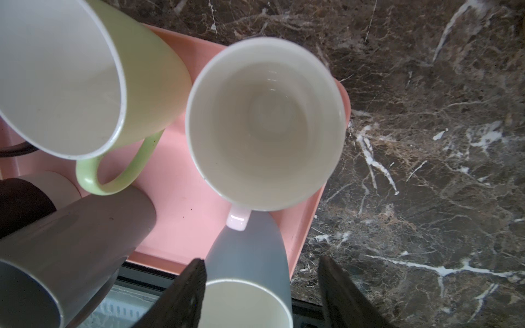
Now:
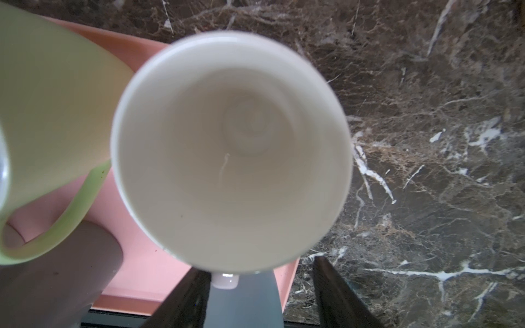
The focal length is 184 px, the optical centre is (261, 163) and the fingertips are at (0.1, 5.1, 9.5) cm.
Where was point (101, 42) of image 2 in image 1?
[166, 39]
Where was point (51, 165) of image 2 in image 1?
[140, 121]
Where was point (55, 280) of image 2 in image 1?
[110, 224]
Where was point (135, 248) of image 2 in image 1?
[167, 213]
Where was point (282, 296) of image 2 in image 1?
[289, 265]
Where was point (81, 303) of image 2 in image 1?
[122, 252]
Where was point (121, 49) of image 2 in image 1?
[177, 45]
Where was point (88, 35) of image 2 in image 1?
[158, 33]
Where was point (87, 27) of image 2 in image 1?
[154, 27]
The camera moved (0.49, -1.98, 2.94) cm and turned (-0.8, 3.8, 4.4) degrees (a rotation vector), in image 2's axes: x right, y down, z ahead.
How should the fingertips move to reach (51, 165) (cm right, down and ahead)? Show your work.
Same point in image 1: (140, 121)
Lens distortion: small
With the camera's turn undone = (140, 121) rotated by (0.8, -3.8, -4.4) degrees = (118, 127)
Disparity in x = 118 - 51 = 67 px
Pixels from centre = 118 - 261 = -143 px
Depth = (focal length × move right - pixels from centre × move ahead) / disparity = (184 × 0.49 - (-143) × 2.94) / 67 = (90.16 - (-420.42)) / 67 = 510.58 / 67 = 7.6 cm
Right of the camera = (x - centre x) × depth / focal length = (51 - 261) × 7.6 / 184 = -8.7 cm
Down from the camera = (y - centre y) × depth / focal length = (165 - 163) × 7.6 / 184 = 0.1 cm
From the fingertips = (right, down, depth) - fingertips = (-8.7, 0.1, 7.6) - (0.1, 5.1, 9.5) = (-8.8, -5.0, -1.9) cm
Between the fingers? no
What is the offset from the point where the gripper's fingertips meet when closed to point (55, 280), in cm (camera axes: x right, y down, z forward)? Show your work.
Same point in image 1: (110, 224)
Lens distortion: small
With the camera's turn undone = (110, 224) rotated by (0.8, -3.8, -4.4) degrees = (95, 237)
Disparity in y = 237 - 280 = -43 px
Pixels from centre = 237 - 163 = 74 px
Depth = (focal length × move down - pixels from centre × move ahead) / disparity = (184 × (-1.98) - 74 × 2.94) / (-43) = (-364.32 - 217.56) / (-43) = -581.88 / (-43) = 13.5 cm
Right of the camera ≈ -15.1 cm
Down from the camera ≈ 8.1 cm
From the fingertips = (right, down, depth) - fingertips = (-15.1, 8.1, 13.5) - (0.1, 5.1, 9.5) = (-15.2, 3.0, 4.0) cm
Between the fingers? no
